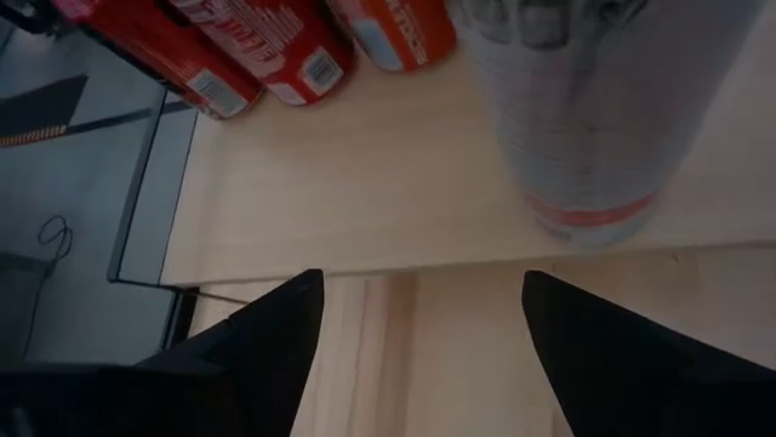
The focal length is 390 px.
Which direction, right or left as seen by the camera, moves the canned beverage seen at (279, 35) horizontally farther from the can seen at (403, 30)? left
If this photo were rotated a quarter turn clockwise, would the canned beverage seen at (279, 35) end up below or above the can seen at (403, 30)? above
